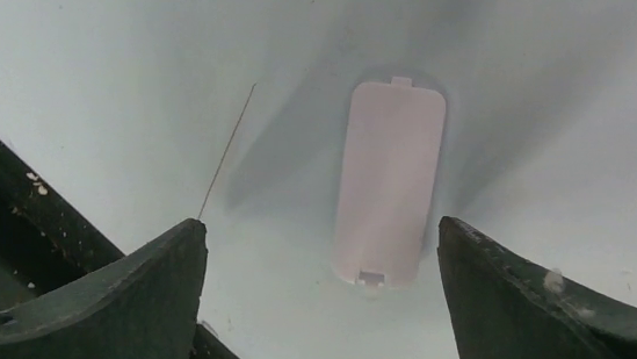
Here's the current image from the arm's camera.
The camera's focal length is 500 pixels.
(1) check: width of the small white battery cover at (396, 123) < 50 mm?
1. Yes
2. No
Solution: 1.
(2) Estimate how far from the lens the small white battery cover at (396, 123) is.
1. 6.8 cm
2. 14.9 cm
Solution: 2.
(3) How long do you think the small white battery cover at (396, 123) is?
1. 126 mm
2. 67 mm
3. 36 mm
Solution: 2.
